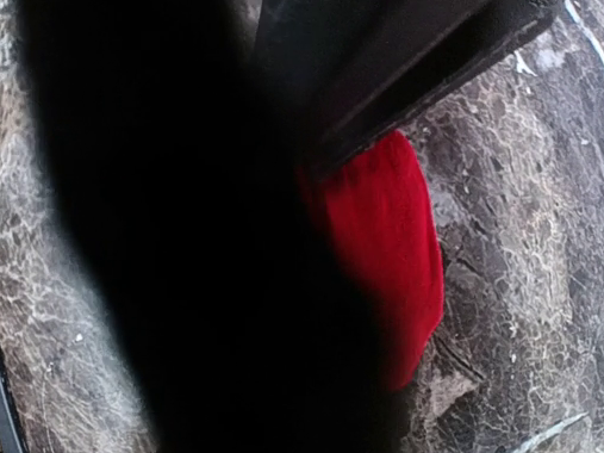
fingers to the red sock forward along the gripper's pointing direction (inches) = 1.2
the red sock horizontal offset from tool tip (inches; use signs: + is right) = 1.2
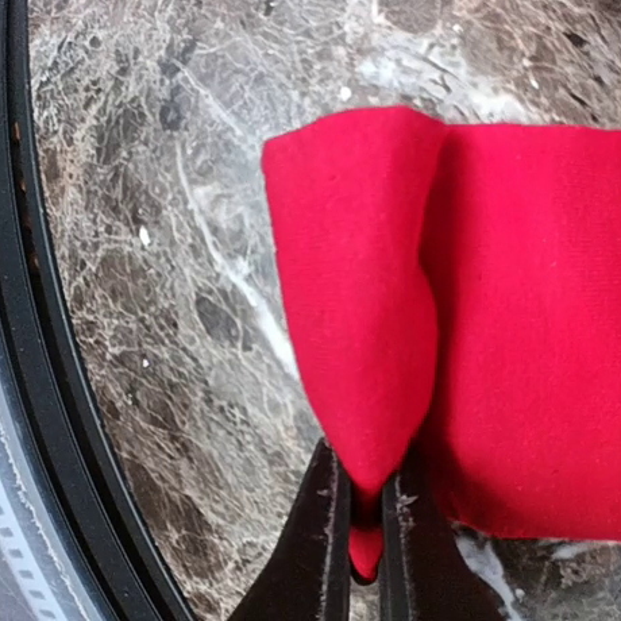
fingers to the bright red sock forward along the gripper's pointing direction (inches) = 0.5
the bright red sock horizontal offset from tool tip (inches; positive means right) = 1.3
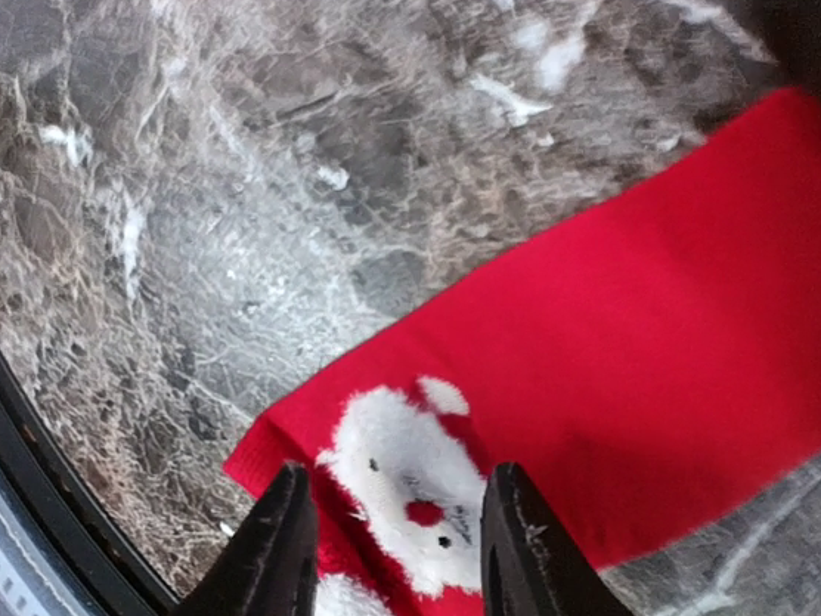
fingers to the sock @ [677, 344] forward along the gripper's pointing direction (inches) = 1.1
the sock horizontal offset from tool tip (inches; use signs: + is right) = 2.3
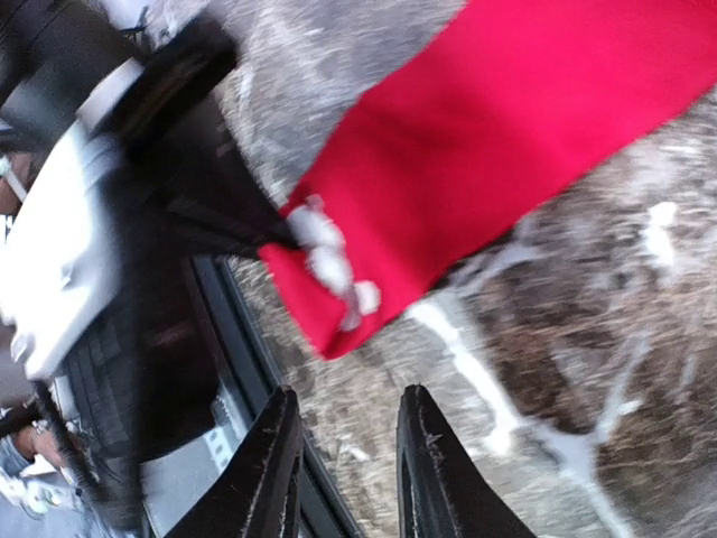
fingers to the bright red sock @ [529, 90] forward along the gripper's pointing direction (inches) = 2.6
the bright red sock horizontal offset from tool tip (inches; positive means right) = 2.1
